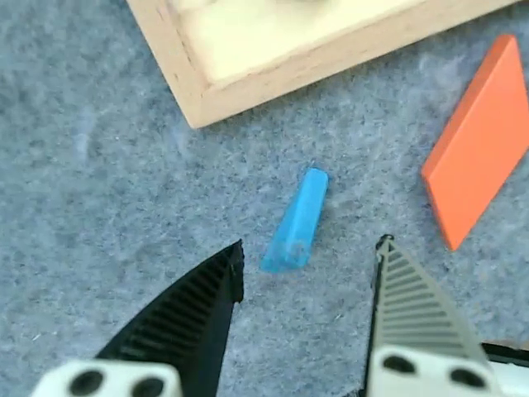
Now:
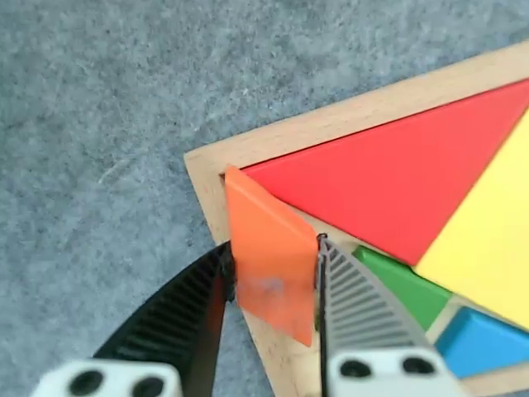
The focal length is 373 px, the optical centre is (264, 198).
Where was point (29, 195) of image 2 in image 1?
out of view
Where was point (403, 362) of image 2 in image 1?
on the gripper
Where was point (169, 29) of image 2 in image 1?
out of view
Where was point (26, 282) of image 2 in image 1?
out of view
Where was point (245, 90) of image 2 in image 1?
out of view
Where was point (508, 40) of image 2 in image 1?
out of view
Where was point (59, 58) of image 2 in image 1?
out of view
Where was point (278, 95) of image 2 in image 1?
out of view
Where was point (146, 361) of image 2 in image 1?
on the gripper
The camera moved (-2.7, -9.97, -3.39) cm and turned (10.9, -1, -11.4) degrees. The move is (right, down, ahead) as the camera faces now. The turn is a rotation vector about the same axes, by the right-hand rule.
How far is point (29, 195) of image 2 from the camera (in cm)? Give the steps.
In image 1: out of view, so can't triangulate
Estimated depth ~ 13.9 cm
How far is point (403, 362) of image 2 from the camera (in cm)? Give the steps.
In image 1: it moves with the camera, so can't triangulate
Estimated depth ~ 7.5 cm
